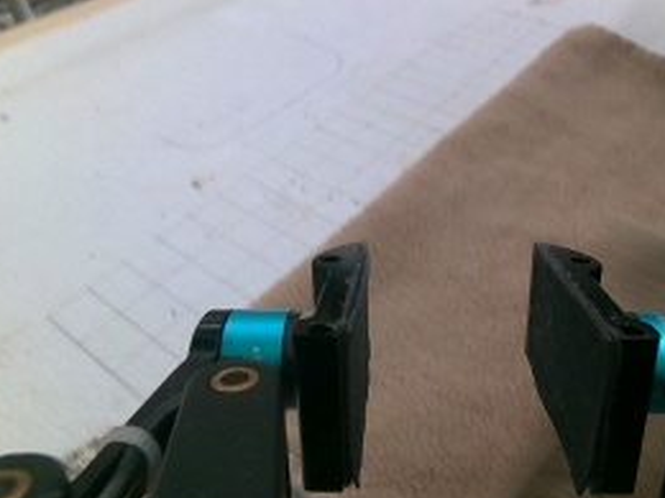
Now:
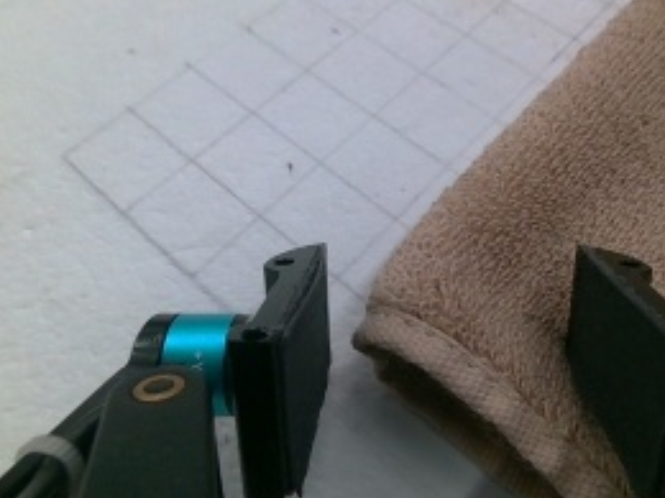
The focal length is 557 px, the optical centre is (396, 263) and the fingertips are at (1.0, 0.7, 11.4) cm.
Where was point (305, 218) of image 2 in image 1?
[178, 339]
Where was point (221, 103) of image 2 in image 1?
[139, 281]
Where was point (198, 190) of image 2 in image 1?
[121, 328]
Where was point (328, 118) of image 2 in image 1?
[198, 284]
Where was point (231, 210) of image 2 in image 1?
[137, 337]
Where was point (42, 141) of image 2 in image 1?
[36, 309]
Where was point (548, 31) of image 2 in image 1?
[333, 227]
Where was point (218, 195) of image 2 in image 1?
[132, 330]
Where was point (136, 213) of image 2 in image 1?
[85, 343]
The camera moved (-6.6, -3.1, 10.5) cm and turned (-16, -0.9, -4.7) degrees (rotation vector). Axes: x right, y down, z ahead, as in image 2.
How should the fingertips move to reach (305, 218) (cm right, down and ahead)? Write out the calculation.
Match in image 1: (178, 339)
Lens distortion: small
Without the rotation = (178, 339) rotated by (16, 0.9, 4.7) degrees = (188, 165)
Disparity in x = 188 - 305 = -117 px
Pixels from centre = 188 - 396 = -208 px
Depth = (focal length * move right - pixels from centre * move ahead) / disparity = (557 * (-6.6) - (-208) * 10.5) / (-117) = (-3676.2 - (-2184)) / (-117) = -1492.2 / (-117) = 12.8 cm
Right of the camera = (x - centre x) * depth / focal length = (305 - 396) * 12.8 / 557 = -2.1 cm
Down from the camera = (y - centre y) * depth / focal length = (218 - 263) * 12.8 / 557 = -1.0 cm
From the fingertips = (right, down, depth) - fingertips = (-2.1, -1.0, 12.8) - (1.0, 0.7, 11.4) = (-3.1, -1.7, 1.4) cm
Would closing now pinch that exact spot? no
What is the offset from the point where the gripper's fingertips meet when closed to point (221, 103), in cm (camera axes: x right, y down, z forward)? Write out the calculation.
Match in image 1: (139, 281)
Lens distortion: small
Without the rotation = (139, 281) rotated by (16, 0.9, 4.7) degrees = (146, 101)
Disparity in x = 146 - 221 = -75 px
Pixels from centre = 146 - 396 = -250 px
Depth = (focal length * move right - pixels from centre * move ahead) / disparity = (557 * (-6.6) - (-250) * 10.5) / (-75) = (-3676.2 - (-2625)) / (-75) = -1051.2 / (-75) = 14.0 cm
Right of the camera = (x - centre x) * depth / focal length = (221 - 396) * 14.0 / 557 = -4.4 cm
Down from the camera = (y - centre y) * depth / focal length = (103 - 263) * 14.0 / 557 = -4.0 cm
From the fingertips = (right, down, depth) - fingertips = (-4.4, -4.0, 14.0) - (1.0, 0.7, 11.4) = (-5.4, -4.7, 2.6) cm
Would closing now pinch that exact spot? no
